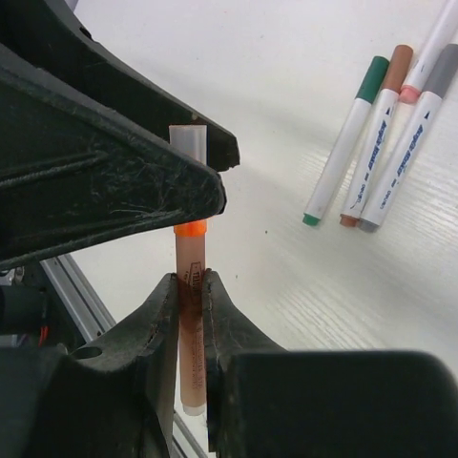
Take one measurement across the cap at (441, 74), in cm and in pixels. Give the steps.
Actual span ≈ 3.0 cm
Edge pixels: (433, 93), (457, 44)
Span in pixels = √((457 − 433)² + (93 − 44)²) = 55 px
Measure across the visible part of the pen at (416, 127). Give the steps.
Actual span ≈ 12.2 cm
Edge pixels: (366, 231), (457, 44)
Span in pixels = √((457 − 366)² + (231 − 44)²) = 208 px
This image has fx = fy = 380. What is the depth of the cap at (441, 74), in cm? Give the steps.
Distance from the camera = focal length × actual span ÷ span in pixels = 380 × 3.0 ÷ 55 = 20.7 cm
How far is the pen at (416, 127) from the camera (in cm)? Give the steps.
Distance from the camera = focal length × actual span ÷ span in pixels = 380 × 12.2 ÷ 208 = 22.3 cm
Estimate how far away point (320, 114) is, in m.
0.281
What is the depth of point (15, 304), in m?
0.453
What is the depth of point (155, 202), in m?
0.113
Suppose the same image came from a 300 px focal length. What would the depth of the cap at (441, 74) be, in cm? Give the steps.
Distance from the camera = focal length × actual span ÷ span in pixels = 300 × 3.0 ÷ 55 = 16.4 cm
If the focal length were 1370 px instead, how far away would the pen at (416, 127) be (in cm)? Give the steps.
Distance from the camera = focal length × actual span ÷ span in pixels = 1370 × 12.2 ÷ 208 = 80.4 cm
